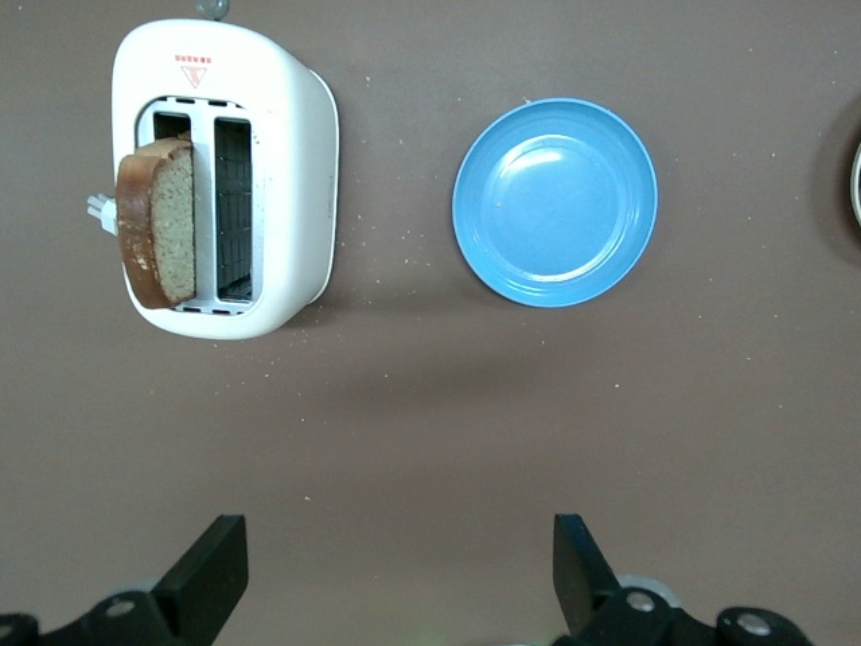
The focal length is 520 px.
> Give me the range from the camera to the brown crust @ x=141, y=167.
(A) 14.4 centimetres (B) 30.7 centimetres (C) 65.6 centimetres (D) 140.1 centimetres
B
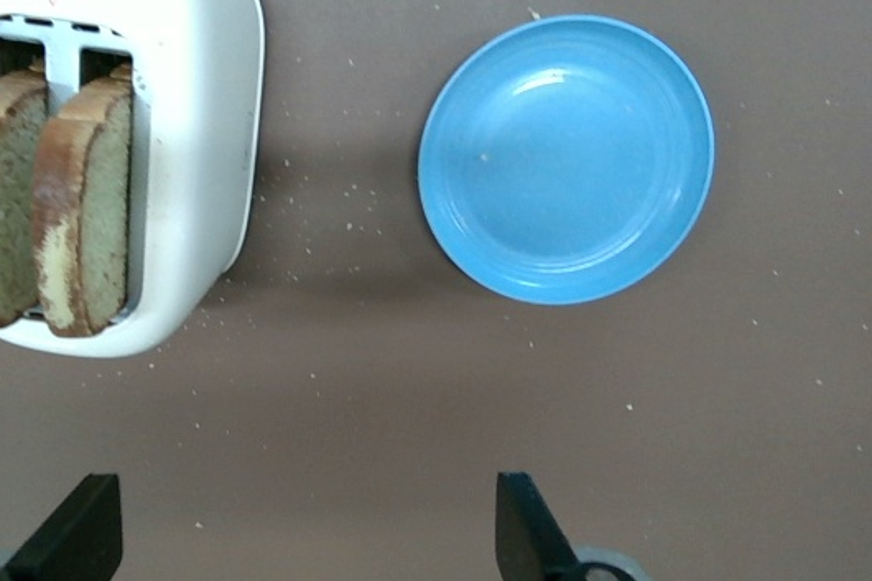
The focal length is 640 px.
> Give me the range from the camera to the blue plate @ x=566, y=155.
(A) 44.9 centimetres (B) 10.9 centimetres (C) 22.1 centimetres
A
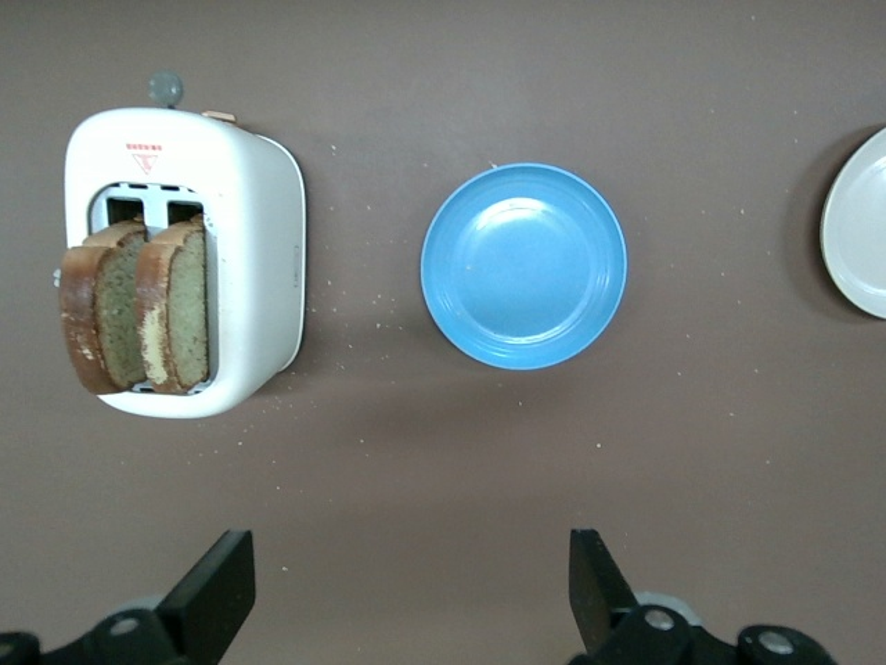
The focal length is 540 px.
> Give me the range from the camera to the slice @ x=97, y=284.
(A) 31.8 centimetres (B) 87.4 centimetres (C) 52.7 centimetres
A
